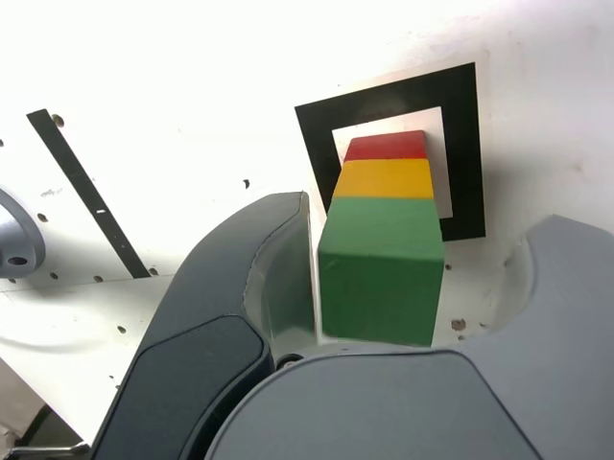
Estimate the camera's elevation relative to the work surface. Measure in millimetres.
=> 215 mm
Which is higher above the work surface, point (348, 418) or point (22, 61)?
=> point (348, 418)
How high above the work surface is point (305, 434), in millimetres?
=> 188 mm
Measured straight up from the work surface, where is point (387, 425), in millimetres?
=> 186 mm
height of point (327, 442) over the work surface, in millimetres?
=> 189 mm
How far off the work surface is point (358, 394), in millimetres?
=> 182 mm
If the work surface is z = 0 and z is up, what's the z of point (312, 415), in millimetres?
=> 186 mm
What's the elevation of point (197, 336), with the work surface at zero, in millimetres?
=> 172 mm
